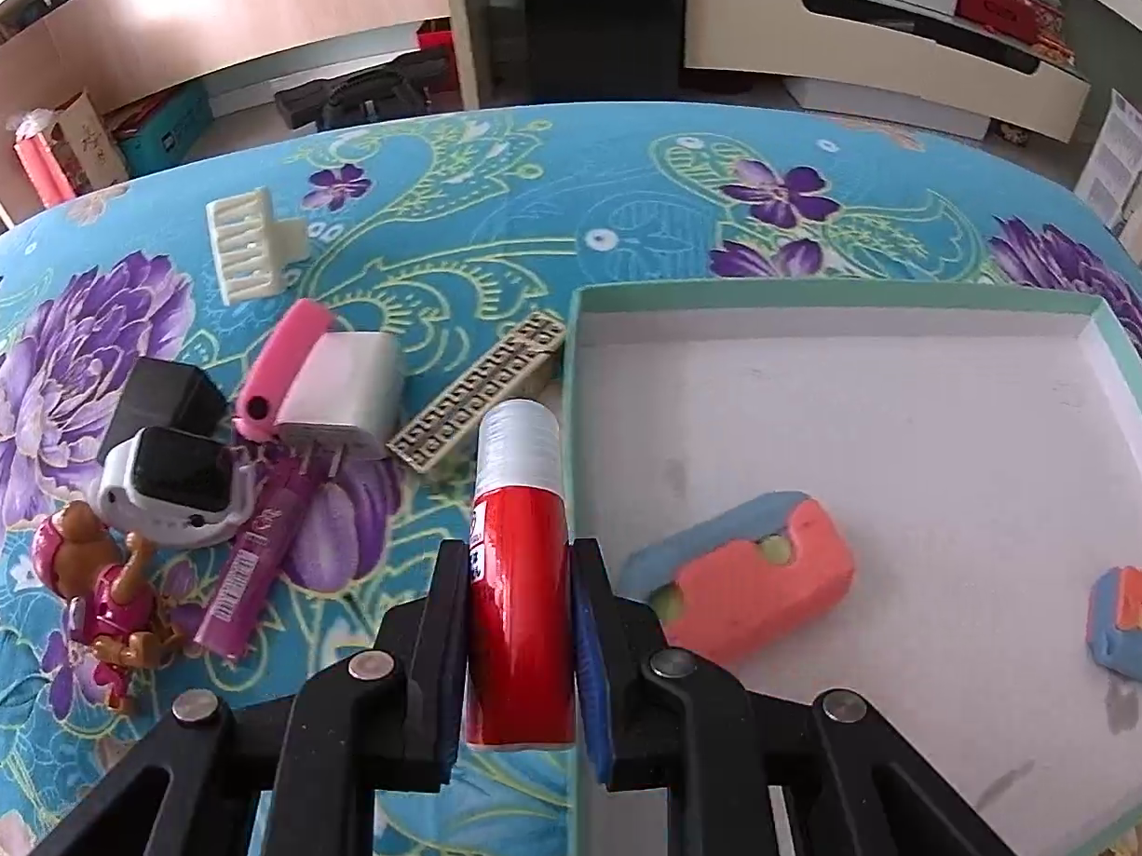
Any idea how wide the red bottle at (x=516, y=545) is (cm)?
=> 1.8 centimeters
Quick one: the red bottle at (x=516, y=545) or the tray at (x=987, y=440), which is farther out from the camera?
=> The tray
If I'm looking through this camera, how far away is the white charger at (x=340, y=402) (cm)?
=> 19.5 centimeters
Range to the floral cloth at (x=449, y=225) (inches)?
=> 10.7 inches
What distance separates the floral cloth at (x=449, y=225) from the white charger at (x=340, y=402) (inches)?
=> 4.8 inches
